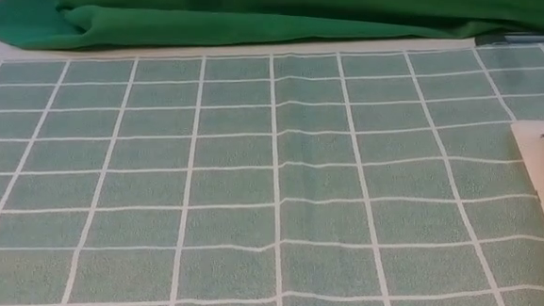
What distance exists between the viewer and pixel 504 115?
499mm

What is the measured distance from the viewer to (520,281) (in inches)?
14.05

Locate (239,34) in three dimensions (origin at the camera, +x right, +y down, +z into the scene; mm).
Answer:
(-22, -83, 602)

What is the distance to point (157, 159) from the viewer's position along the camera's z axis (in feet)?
1.512

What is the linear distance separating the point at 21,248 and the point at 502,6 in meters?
0.376

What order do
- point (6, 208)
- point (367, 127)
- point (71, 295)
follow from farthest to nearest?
1. point (367, 127)
2. point (6, 208)
3. point (71, 295)

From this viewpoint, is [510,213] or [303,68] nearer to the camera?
[510,213]

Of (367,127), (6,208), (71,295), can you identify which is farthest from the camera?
(367,127)

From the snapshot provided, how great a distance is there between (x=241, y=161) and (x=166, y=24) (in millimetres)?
175

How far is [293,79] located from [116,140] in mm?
130

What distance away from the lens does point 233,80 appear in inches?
21.58

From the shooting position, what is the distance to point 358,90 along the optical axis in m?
0.534

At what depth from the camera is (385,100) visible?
20.48 inches

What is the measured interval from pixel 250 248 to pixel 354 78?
7.75 inches

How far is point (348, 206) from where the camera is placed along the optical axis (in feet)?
1.362

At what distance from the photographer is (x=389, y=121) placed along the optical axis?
49.5 centimetres

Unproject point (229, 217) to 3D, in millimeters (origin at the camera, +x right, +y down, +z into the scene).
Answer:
(-20, 31, 409)

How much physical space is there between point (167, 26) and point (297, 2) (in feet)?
0.305

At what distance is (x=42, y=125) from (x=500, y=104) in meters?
0.270

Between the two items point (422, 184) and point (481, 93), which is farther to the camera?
point (481, 93)

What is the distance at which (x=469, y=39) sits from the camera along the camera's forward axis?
1.989 ft

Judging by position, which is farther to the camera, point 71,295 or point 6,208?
point 6,208

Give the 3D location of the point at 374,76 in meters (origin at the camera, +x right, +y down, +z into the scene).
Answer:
(0.066, -0.049, 0.551)
